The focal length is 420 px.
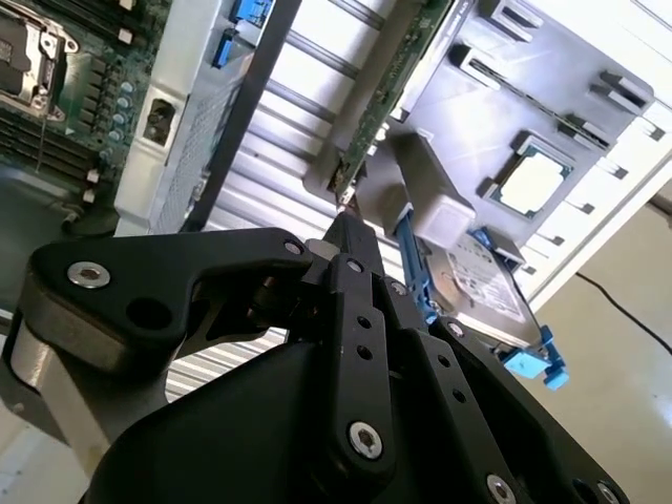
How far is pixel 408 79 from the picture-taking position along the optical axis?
0.255 metres

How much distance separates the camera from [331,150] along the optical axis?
355 millimetres

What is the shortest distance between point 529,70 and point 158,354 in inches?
13.69

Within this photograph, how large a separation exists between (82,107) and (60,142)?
0.039 meters

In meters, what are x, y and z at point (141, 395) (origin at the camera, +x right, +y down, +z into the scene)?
(-0.031, 0.023, 0.067)

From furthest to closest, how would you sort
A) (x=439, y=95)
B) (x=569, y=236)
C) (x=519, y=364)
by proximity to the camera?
(x=569, y=236) → (x=439, y=95) → (x=519, y=364)

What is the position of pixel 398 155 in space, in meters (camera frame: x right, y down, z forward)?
(0.054, -0.081, 0.354)

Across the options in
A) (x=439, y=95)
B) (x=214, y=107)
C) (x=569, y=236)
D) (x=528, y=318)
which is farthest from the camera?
(x=569, y=236)

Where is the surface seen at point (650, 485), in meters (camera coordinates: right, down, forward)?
(1.698, 1.262, 2.220)

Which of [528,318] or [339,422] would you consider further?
[528,318]

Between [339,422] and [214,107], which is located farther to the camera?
[214,107]

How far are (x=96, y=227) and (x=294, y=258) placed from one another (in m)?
0.297

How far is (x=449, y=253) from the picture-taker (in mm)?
325

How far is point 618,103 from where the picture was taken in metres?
0.327

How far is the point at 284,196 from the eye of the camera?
384mm

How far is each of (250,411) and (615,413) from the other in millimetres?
2368

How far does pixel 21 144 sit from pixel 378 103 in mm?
290

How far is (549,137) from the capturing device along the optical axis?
13.59 inches

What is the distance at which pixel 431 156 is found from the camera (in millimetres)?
295

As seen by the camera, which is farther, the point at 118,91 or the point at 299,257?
the point at 118,91

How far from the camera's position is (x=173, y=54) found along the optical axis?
0.540ft

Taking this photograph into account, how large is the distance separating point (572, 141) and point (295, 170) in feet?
0.769

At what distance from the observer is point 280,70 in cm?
32.7
